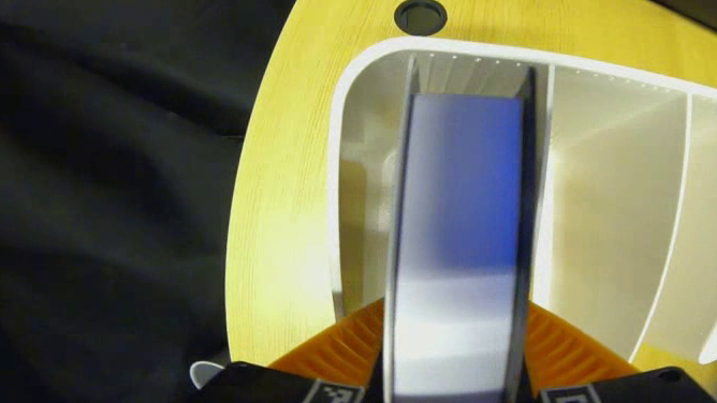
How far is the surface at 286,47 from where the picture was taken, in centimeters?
~29.3 centimeters.

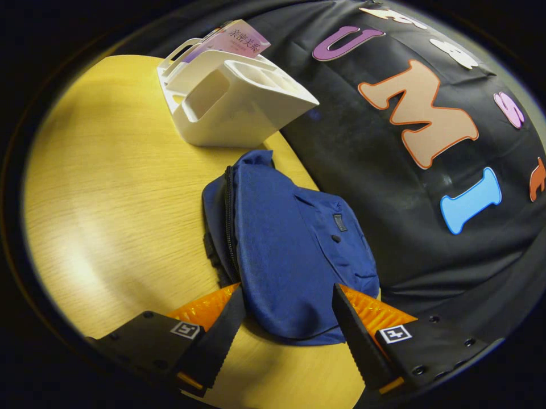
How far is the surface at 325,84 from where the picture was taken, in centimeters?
~50.3 centimeters.

